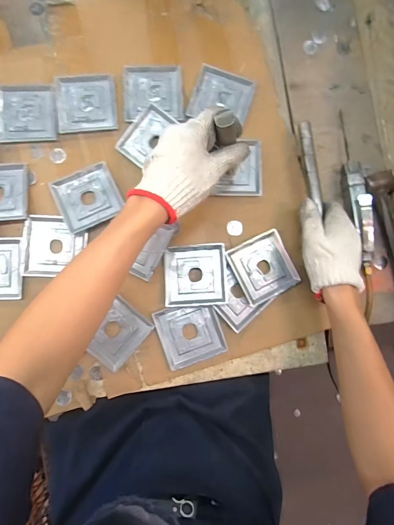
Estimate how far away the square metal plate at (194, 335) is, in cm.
45.4
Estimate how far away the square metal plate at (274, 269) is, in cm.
45.8
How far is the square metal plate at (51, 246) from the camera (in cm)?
45.5
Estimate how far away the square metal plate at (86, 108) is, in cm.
47.8
